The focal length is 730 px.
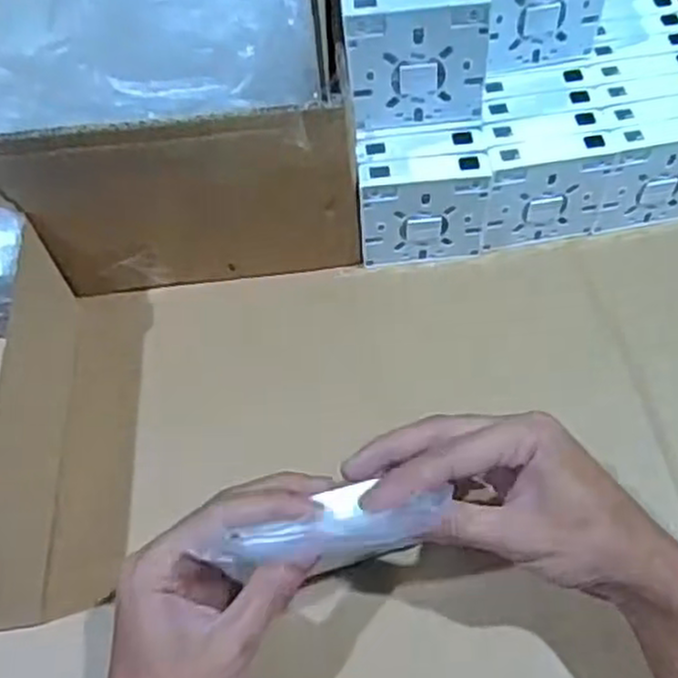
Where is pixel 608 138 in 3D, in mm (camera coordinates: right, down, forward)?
(179, -134, 468)

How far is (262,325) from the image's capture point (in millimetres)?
516

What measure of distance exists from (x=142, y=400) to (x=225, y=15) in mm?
281

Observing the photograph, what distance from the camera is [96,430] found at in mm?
493

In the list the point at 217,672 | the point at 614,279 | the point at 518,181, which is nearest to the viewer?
the point at 217,672

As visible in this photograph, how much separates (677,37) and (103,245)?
1.413 feet

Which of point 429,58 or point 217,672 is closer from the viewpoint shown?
point 217,672

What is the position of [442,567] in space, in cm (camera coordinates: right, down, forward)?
(6.1, 13.3, 42.0)

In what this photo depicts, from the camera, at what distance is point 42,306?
523 millimetres

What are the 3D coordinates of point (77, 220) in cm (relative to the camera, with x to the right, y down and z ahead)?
(-16.0, -7.3, 47.1)

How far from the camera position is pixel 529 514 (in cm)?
33.1

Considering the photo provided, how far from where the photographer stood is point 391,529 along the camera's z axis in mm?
336

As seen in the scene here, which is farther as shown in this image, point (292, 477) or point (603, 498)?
point (292, 477)

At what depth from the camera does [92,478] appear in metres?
0.48

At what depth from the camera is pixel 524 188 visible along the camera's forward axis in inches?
18.92

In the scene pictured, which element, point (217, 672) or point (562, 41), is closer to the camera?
point (217, 672)

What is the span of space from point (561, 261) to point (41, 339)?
0.37 m

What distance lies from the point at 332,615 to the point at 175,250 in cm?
25.8

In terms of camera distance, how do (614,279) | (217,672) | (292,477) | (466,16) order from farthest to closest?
(614,279) > (466,16) > (292,477) > (217,672)

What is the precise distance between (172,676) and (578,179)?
378 mm

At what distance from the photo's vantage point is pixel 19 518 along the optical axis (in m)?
0.44

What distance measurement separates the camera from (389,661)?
0.39 m

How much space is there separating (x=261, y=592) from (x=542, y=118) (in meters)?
0.35
